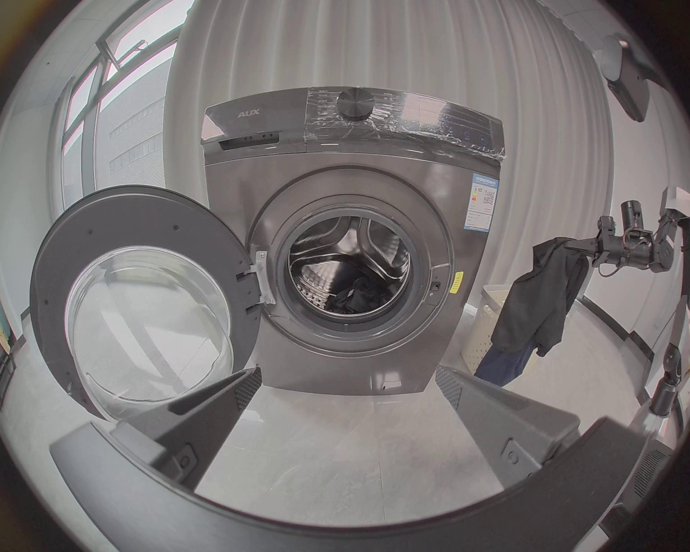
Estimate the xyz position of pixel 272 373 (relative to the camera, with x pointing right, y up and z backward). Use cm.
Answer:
(-24.2, -32.7, -55.3)

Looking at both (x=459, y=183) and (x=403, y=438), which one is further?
(x=403, y=438)

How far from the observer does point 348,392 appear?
0.586 metres

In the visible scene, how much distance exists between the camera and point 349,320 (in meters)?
0.517

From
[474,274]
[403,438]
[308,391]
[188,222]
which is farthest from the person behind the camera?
[308,391]

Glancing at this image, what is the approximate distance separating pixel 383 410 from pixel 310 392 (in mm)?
270

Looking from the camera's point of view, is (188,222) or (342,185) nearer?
(188,222)

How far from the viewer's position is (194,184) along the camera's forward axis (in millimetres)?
730

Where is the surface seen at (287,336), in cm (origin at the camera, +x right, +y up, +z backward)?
(-15.3, -16.4, -47.3)

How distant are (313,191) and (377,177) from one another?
4.55 inches

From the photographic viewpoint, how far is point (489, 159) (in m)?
0.261

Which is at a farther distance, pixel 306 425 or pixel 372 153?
pixel 306 425

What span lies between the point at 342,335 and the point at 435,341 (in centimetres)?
25.7

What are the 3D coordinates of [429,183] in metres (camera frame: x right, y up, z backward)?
(0.152, 0.165, -0.296)

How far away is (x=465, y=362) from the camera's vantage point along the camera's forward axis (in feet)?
2.353

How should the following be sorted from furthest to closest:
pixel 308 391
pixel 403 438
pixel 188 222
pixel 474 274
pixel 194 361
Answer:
1. pixel 308 391
2. pixel 403 438
3. pixel 474 274
4. pixel 194 361
5. pixel 188 222

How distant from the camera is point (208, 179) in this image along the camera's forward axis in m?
0.296

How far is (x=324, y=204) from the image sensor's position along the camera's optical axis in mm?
330

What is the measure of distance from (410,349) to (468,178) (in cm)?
43.9

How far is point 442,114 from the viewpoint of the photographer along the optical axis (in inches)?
9.32

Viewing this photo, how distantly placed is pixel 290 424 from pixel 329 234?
26.05 inches

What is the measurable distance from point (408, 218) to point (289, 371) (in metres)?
0.552

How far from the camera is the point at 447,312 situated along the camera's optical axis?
0.424 meters
